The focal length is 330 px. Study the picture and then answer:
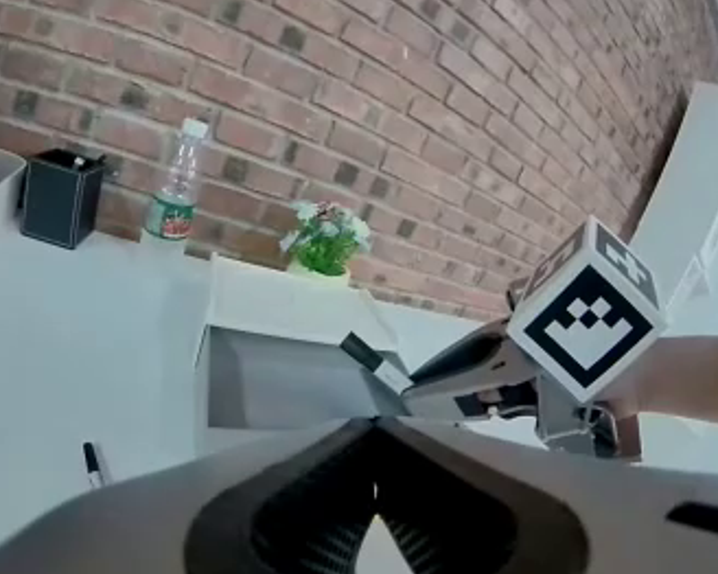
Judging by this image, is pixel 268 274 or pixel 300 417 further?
pixel 268 274

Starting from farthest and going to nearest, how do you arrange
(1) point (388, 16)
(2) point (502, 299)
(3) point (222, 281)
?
1. (2) point (502, 299)
2. (1) point (388, 16)
3. (3) point (222, 281)

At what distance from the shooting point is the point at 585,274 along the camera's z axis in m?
0.149

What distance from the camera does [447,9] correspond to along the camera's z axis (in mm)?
488

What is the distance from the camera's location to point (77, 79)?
0.351 meters

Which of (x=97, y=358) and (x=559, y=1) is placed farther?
(x=559, y=1)

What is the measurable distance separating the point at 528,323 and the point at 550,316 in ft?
0.040

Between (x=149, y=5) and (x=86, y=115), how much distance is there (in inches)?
7.58

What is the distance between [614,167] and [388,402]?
109.2cm

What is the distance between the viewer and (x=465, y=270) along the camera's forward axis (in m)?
0.841

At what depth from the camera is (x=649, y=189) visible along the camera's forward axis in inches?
41.48

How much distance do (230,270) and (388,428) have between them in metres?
0.355

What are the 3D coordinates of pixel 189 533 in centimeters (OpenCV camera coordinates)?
(-2.9, 4.3, 4.8)

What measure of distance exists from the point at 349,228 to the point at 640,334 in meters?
0.417

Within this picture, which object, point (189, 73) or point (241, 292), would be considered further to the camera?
point (189, 73)

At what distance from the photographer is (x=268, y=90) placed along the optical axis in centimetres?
47.1

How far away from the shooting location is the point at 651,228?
96.8 centimetres

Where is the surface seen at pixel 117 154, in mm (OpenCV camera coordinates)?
(-386, -201, 431)

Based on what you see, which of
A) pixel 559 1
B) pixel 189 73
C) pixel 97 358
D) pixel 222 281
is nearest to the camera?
pixel 97 358

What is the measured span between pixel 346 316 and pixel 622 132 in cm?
110.2

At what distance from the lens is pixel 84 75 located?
13.84 inches

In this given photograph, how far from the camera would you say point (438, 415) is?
25.1 cm

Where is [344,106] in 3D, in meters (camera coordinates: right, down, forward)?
(-0.026, -0.317, 0.527)
